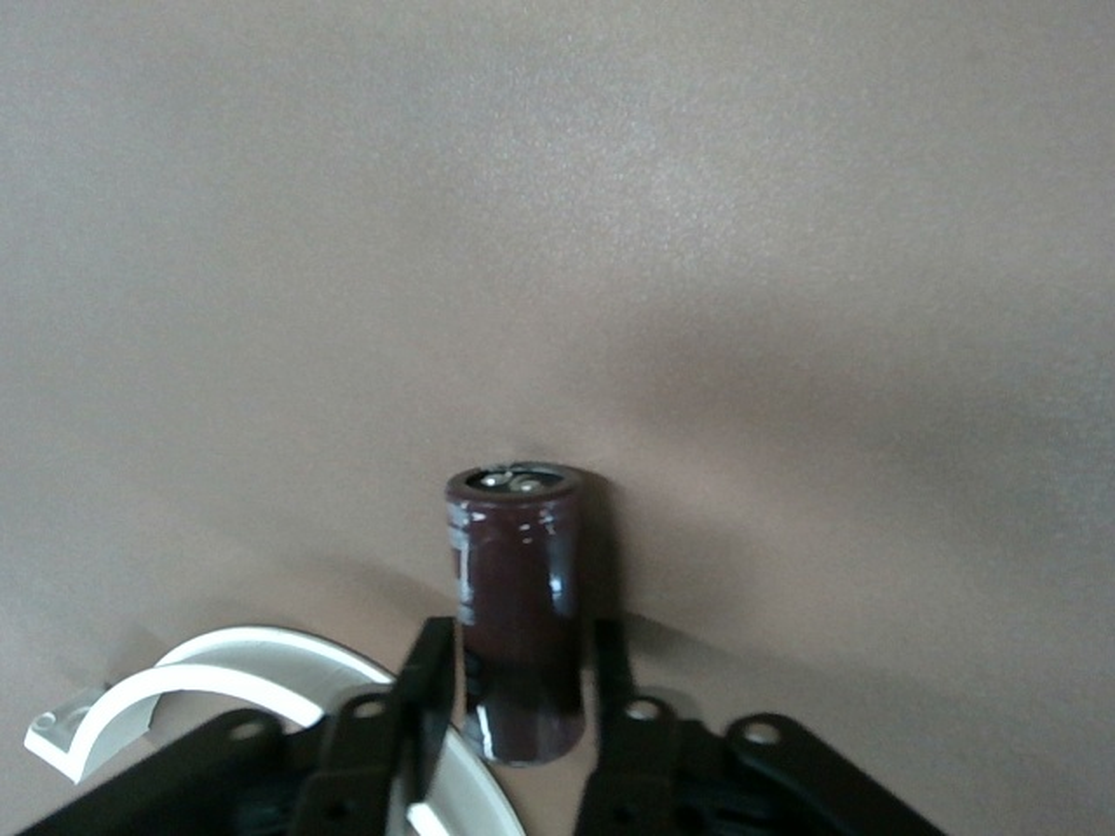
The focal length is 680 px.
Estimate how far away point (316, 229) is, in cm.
16.8
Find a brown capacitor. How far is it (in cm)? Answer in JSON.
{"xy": [513, 512], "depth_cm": 13.6}
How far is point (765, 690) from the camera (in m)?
0.152
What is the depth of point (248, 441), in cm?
19.0
